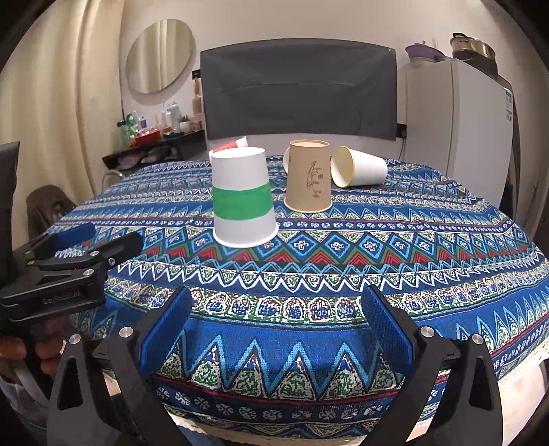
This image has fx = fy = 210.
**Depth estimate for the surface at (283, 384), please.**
9.1 centimetres.

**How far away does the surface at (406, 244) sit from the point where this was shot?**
20.4 centimetres.

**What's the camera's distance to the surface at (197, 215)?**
27.9 centimetres.

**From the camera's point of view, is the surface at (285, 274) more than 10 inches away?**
No.

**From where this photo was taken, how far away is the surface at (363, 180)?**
33.4 centimetres.

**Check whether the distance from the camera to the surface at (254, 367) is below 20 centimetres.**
Yes.

